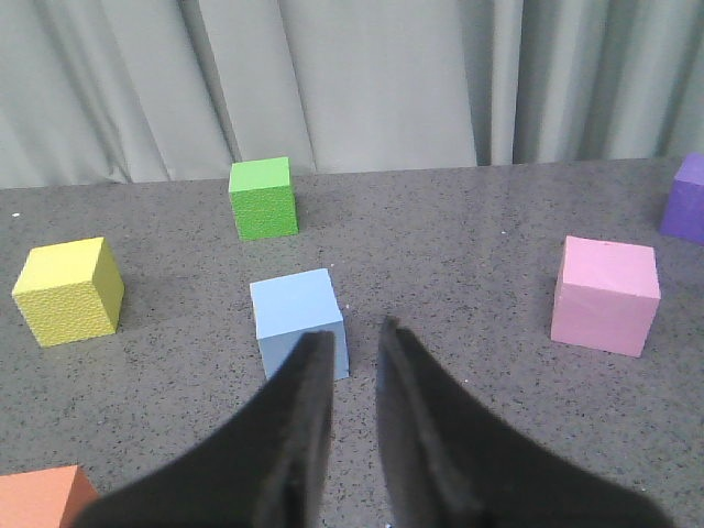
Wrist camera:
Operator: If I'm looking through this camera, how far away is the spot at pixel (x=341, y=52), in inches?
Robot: 23.6 in
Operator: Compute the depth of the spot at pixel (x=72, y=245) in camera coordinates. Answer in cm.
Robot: 47.0 cm
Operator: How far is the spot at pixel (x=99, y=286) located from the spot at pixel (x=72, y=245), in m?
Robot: 0.054 m
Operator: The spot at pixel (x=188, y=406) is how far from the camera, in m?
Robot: 0.397 m
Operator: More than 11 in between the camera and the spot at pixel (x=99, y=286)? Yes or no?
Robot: yes
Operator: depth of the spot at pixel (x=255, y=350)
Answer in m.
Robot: 0.437 m
